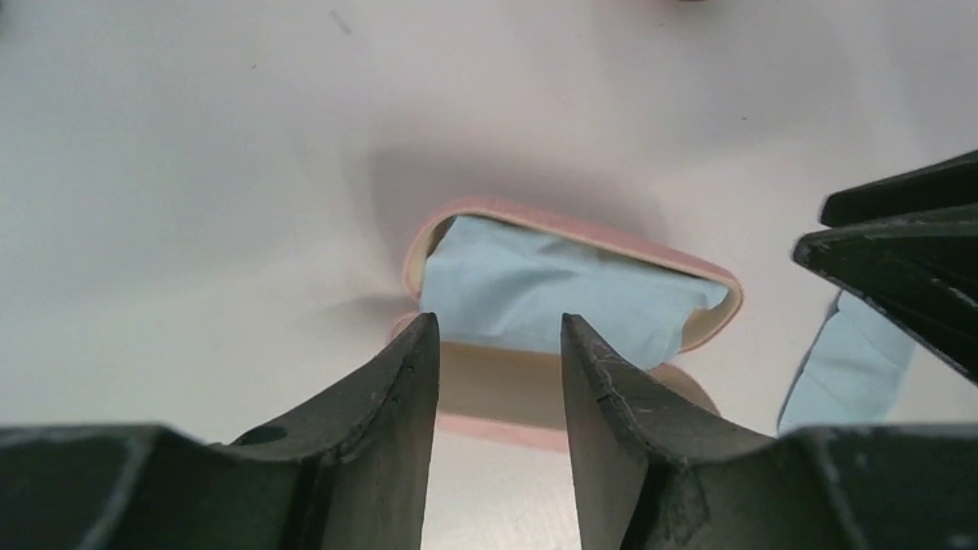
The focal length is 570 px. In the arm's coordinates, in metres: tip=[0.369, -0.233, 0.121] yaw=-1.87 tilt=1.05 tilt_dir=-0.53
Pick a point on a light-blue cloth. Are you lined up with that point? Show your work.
Light-blue cloth: pixel (512, 276)
Spot straight below the gripper: (411, 331)
Error right in the picture ~ 0.038 m
Error up in the picture ~ 0.023 m
Picture right, in the arm's axes = (cos(yaw), sin(yaw)) = (cos(-1.87), sin(-1.87)) = (-0.295, -0.956)
Picture up, in the arm's axes = (-sin(yaw), cos(yaw)) = (0.956, -0.295)
Move = error right * picture right + error up * picture up = 0.038 * (-0.295, -0.956) + 0.023 * (0.956, -0.295) = (0.011, -0.043) m
Goal = tip + move = (0.369, -0.233) + (0.011, -0.043) = (0.380, -0.276) m
Length of the move = sqrt(0.011**2 + (-0.043)**2) = 0.044 m
Lined up (within 0.02 m)? 0.044 >= 0.02, so no
